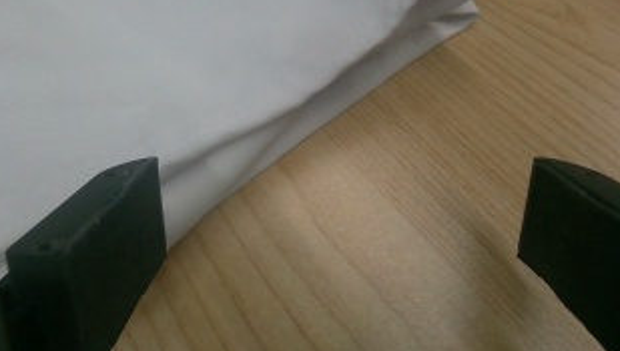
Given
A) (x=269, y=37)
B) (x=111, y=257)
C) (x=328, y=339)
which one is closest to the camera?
(x=111, y=257)

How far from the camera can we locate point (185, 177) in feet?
0.35

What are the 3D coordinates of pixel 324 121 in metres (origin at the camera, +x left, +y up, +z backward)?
(-0.004, 0.016, -0.128)

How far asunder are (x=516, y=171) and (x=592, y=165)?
21 mm

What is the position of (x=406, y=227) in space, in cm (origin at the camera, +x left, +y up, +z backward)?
(-2.5, -1.3, -11.5)

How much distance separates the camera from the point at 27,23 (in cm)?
14.0

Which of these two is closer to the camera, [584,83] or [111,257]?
[111,257]

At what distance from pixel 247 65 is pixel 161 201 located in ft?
0.15

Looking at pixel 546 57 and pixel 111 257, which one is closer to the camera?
pixel 111 257

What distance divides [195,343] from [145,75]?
0.08 meters

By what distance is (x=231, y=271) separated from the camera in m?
0.11

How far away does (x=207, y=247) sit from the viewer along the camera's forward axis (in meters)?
0.11

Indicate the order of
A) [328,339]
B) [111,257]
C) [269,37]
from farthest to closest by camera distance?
[269,37] > [328,339] > [111,257]

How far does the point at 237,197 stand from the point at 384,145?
0.04m

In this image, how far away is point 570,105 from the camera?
12.9 centimetres

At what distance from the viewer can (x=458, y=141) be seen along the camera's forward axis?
12.5cm

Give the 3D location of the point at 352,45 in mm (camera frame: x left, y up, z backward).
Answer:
(-11, 33, -110)

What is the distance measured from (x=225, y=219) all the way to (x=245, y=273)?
1.6cm

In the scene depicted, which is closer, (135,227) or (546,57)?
(135,227)

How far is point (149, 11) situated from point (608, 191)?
137mm

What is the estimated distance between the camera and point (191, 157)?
105mm

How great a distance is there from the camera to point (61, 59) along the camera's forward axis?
5.26 inches

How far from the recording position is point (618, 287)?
0.07 m
